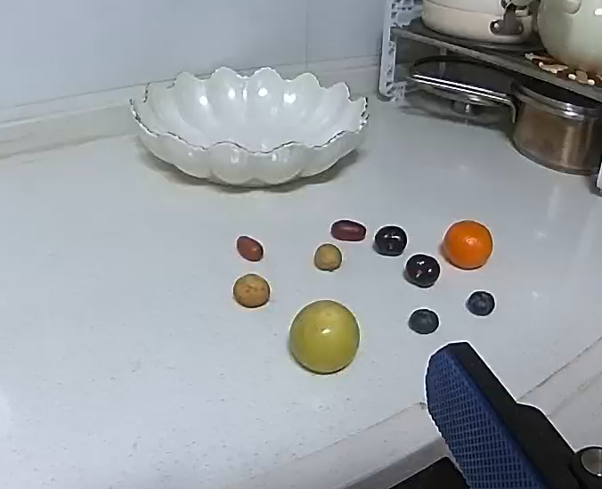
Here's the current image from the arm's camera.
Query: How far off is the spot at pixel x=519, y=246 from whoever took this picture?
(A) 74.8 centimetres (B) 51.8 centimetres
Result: B
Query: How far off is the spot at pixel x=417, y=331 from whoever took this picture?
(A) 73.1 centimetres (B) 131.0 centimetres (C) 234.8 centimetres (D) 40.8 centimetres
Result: D
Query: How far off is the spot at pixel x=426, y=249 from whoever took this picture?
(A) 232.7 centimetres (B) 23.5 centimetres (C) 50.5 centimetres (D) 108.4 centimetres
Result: C
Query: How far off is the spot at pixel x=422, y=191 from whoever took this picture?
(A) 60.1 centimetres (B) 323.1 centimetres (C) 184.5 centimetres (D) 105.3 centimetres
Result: A
